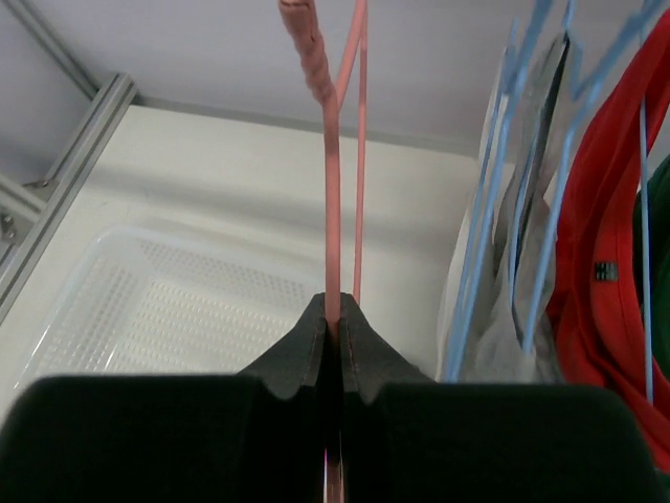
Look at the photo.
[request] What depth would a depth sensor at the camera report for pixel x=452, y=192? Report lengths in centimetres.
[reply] 64.7 centimeters
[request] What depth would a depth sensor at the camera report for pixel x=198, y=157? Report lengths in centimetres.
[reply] 71.6 centimeters
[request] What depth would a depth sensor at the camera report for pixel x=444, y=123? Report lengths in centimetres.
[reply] 65.3 centimeters
